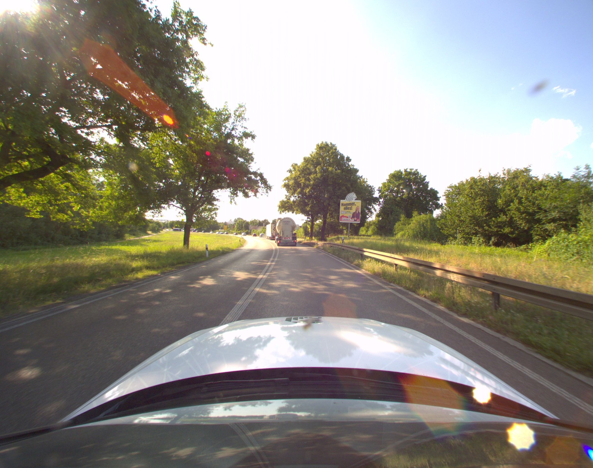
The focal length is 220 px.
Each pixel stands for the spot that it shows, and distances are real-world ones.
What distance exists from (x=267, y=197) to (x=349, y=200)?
10203 mm

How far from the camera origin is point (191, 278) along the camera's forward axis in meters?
7.89

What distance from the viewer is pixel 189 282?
7.37m

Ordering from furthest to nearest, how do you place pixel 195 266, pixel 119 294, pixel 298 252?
pixel 298 252
pixel 195 266
pixel 119 294

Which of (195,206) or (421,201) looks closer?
(195,206)

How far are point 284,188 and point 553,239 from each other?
2809cm

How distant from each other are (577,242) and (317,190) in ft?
74.3

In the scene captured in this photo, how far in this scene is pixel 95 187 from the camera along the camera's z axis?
15.8 metres

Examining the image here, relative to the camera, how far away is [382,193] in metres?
54.9

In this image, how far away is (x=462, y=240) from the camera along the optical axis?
18.1 m

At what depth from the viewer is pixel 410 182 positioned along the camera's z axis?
49519 mm

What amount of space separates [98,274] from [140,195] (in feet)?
25.8

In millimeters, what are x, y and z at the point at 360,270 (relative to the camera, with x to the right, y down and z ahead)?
(2432, 1542, 9052)

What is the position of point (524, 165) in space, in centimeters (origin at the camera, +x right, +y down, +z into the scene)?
(1805, -533, 1787)

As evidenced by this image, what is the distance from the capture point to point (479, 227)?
60.8 ft

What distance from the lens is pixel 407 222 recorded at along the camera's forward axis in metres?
41.7

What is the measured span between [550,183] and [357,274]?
50.8 feet

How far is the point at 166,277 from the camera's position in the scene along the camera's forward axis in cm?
840

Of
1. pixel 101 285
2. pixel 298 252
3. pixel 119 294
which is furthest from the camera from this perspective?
pixel 298 252

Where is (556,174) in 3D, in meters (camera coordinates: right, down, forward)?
(16.08, -3.59, 13.96)

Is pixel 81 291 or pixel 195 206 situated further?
pixel 195 206

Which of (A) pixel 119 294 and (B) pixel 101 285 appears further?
(B) pixel 101 285

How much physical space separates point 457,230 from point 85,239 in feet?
179
